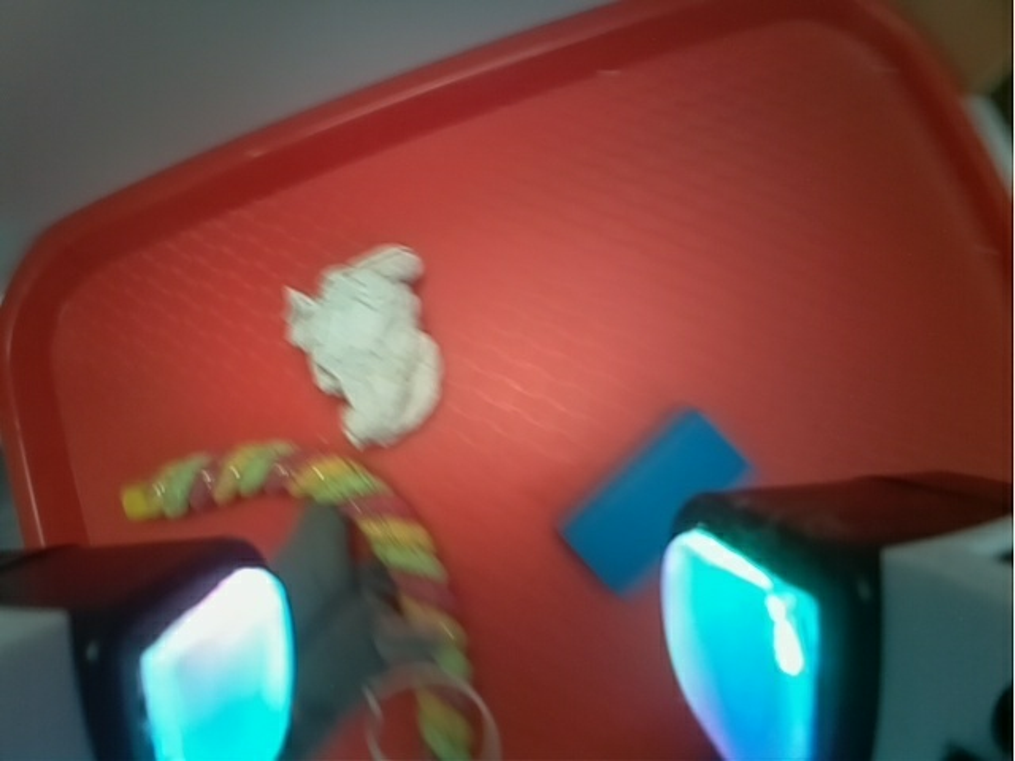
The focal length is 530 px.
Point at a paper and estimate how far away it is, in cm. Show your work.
Location: (365, 341)
Endpoints: (338, 267), (416, 427)
Size in pixels = √((416 - 338)² + (427 - 267)²) = 178 px
Actual size ≈ 6.3 cm
Distance from the camera = focal length × actual size / size in pixels = 530 × 6.3 / 178 = 18.8 cm
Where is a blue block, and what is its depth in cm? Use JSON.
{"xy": [649, 493], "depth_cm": 16.9}
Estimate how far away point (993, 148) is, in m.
0.179
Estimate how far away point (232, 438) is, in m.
0.190
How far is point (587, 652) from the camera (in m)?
0.174
